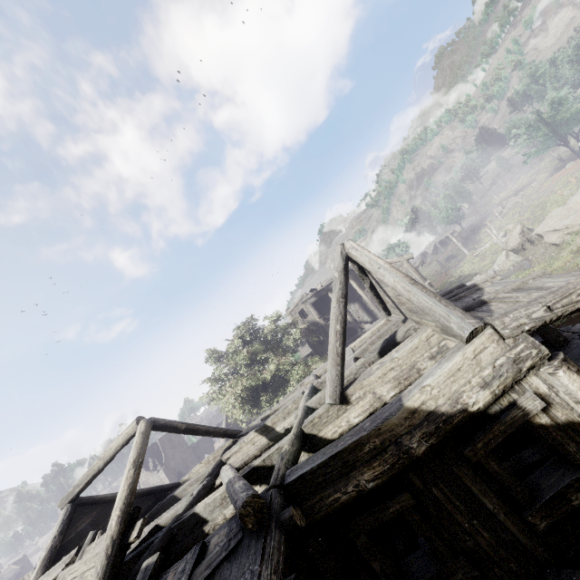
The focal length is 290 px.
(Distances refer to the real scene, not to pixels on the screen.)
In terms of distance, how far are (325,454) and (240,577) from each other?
1.98 metres

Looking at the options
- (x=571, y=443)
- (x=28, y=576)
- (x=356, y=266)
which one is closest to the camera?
(x=571, y=443)

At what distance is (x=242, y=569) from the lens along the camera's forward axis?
3.99 meters

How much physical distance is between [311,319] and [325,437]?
67.2 ft

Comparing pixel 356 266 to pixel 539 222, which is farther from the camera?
pixel 539 222

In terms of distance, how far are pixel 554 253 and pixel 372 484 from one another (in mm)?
23069

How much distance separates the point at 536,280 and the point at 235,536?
25.2ft

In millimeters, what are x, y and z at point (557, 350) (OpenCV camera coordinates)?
(7590, 1708, 8219)

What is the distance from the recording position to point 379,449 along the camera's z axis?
4.71m

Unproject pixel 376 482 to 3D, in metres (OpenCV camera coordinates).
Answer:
(1.38, 3.06, 4.61)

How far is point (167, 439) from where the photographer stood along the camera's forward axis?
47438mm

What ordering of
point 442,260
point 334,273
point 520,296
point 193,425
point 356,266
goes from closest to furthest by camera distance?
point 520,296
point 334,273
point 356,266
point 193,425
point 442,260

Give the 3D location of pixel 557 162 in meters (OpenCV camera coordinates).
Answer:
(47.04, -22.36, 50.94)

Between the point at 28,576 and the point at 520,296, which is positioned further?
the point at 28,576

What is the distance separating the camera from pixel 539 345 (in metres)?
4.25

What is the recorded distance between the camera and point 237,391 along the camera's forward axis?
63.0 ft

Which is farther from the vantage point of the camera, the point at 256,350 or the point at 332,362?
the point at 256,350

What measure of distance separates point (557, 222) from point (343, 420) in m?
23.4

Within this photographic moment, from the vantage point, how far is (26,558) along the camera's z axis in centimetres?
5194

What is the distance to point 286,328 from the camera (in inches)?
1022

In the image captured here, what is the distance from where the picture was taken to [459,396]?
4484 millimetres

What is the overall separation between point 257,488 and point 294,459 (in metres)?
2.25

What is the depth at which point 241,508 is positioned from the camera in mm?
4371
